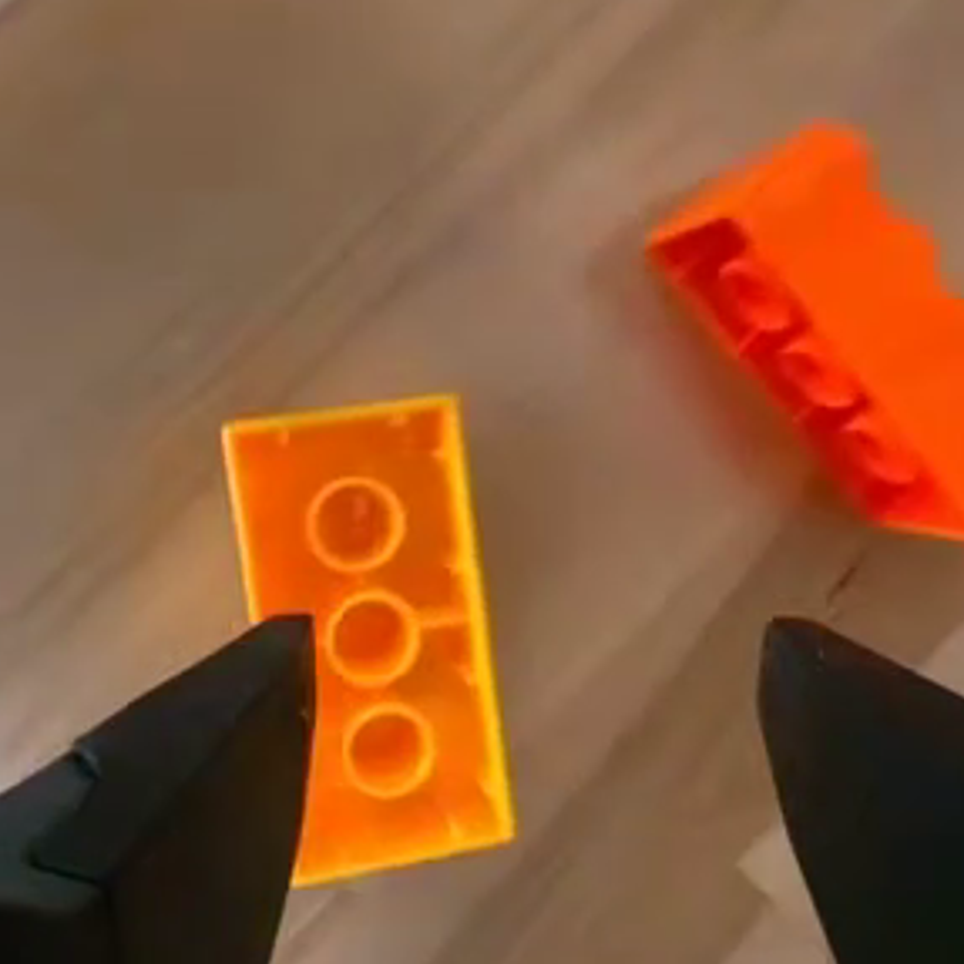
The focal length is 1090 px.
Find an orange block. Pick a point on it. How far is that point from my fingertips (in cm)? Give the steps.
Where the fingertips would meet: at (558, 674), depth ≈ 11.0 cm
Orange block: at (351, 492), depth ≈ 14.5 cm
Forward = object depth - fingertip depth = 14.5 - 11.0 = 3.5 cm
Right of the fingertips ≈ -2.4 cm
Down from the fingertips ≈ -1.8 cm
Total distance = √(forward² + right² + down²) = √(3.5² + (-2.4)² + (-1.8)²) = 4.6 cm
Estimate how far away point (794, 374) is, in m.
0.170
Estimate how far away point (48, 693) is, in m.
0.166
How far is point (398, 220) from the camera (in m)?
0.170
